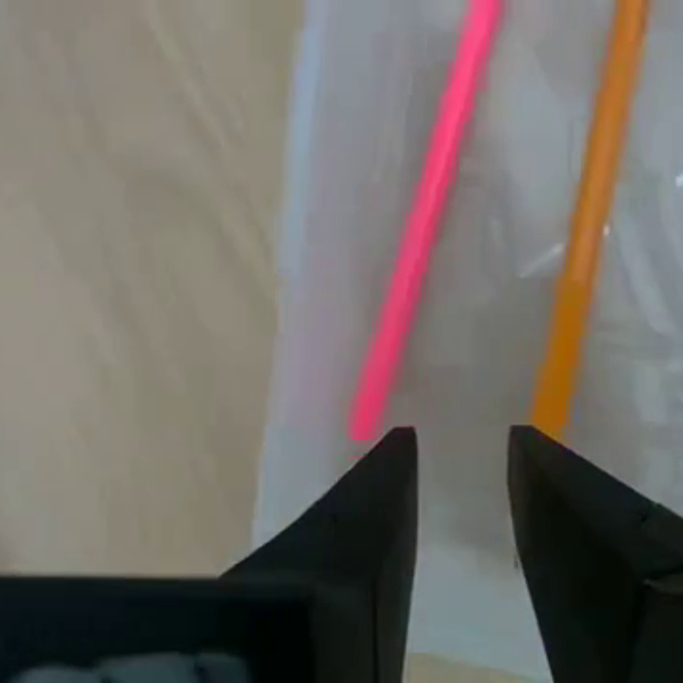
Would you say the orange pencil at 589,209 is left or right of the gripper?

right

What 3D move, in the hand's own frame, puts the fingertips on the pink pencil at 427,209? Answer in inches. Leave out the unit. Positive means left and down and forward.

[+0.2, -1.3, +2.3]

How far is the orange pencil at 589,209 beyond where the jaws currently end, along the gripper axis? Answer in inches. Leave out the unit.

2.1

